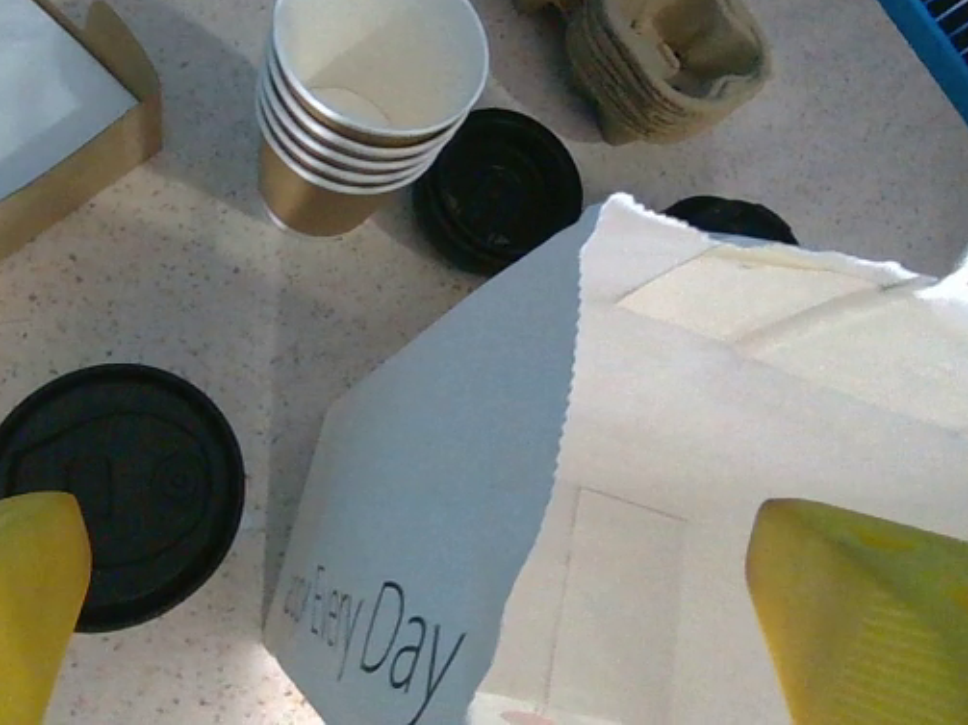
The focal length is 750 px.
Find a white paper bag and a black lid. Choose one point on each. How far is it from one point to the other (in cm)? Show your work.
White paper bag: at (539, 485), depth: about 12.0 cm
Black lid: at (127, 437), depth: about 25.2 cm
Difference across the image: about 11.7 cm
Depth difference = 25.2 - 12.0 = 13.2 cm
Distance = sqrt(difference across the image^2 + depth difference^2) = sqrt(11.7^2 + 13.2^2) = 17.6 cm
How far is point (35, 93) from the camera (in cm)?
37.5
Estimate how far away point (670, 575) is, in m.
0.40
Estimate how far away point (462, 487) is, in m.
0.15
